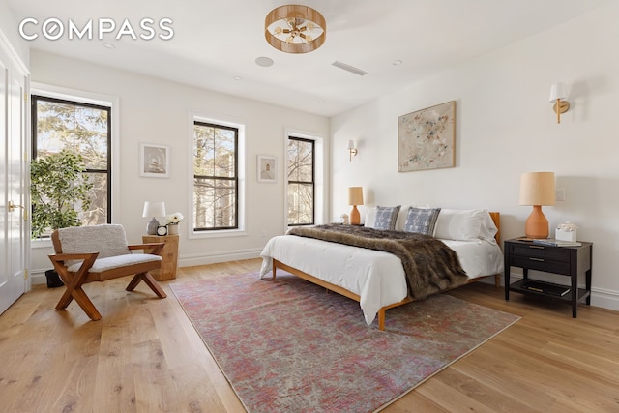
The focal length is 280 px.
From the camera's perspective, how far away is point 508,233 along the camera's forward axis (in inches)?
132

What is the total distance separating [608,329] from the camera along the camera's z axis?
224 centimetres

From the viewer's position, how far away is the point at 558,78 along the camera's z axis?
117 inches

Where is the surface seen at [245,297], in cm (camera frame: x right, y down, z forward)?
(-68, 96, 299)

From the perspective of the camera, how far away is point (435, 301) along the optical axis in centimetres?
288

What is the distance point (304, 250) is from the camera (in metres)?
3.05

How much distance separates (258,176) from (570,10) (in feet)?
14.3

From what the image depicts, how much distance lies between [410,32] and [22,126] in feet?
13.8

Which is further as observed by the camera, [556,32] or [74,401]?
[556,32]

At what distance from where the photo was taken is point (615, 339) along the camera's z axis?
6.81ft

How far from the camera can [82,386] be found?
1.55 meters

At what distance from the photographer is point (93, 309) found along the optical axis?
95.3 inches

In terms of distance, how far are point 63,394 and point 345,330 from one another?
1.74m

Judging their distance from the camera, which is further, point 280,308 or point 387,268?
point 280,308

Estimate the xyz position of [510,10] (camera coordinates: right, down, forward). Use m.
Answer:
(1.91, -1.87, 2.71)

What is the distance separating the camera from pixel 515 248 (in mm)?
2811

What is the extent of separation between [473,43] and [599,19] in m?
1.04

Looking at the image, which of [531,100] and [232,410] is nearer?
[232,410]

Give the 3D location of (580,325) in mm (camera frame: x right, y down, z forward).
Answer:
(2205, 967, 2314)

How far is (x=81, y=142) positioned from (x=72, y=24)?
1463mm

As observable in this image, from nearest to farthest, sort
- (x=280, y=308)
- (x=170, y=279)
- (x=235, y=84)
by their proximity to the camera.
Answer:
(x=280, y=308), (x=170, y=279), (x=235, y=84)

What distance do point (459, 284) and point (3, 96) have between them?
4522 mm

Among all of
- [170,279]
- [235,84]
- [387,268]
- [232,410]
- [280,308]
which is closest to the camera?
[232,410]
